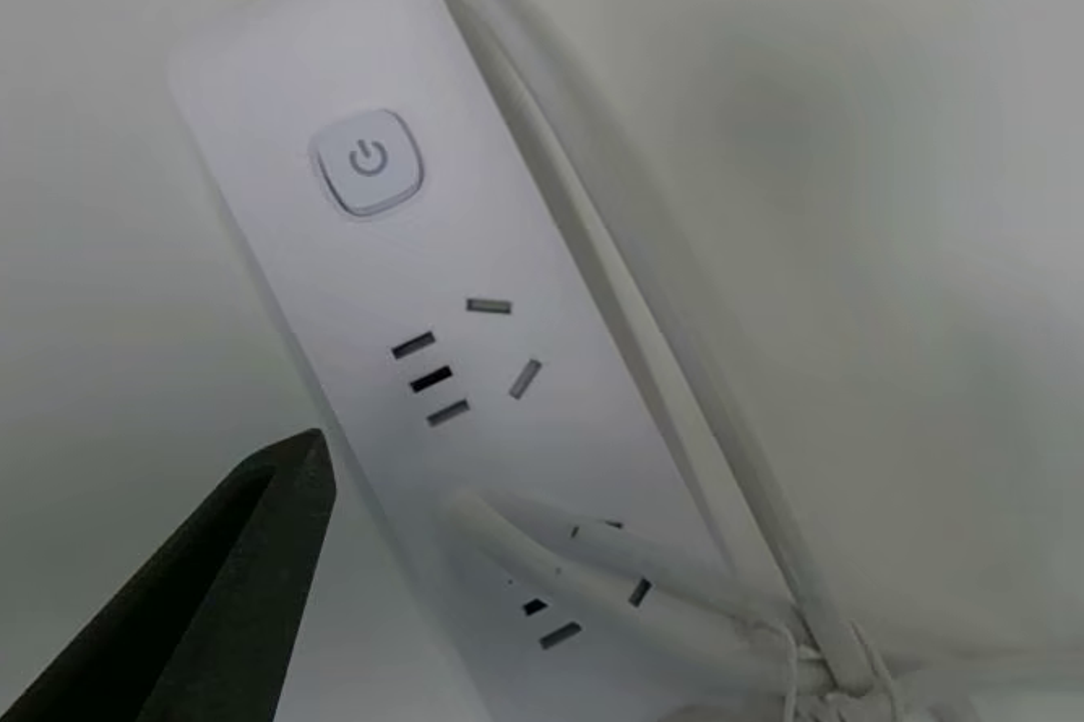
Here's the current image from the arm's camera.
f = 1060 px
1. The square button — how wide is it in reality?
1.6 cm, roughly.
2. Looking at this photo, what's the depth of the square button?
The depth is 17.8 cm.
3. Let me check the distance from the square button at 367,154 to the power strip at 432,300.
Close to 2.7 cm.
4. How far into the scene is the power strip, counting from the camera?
Depth: 18.2 cm.
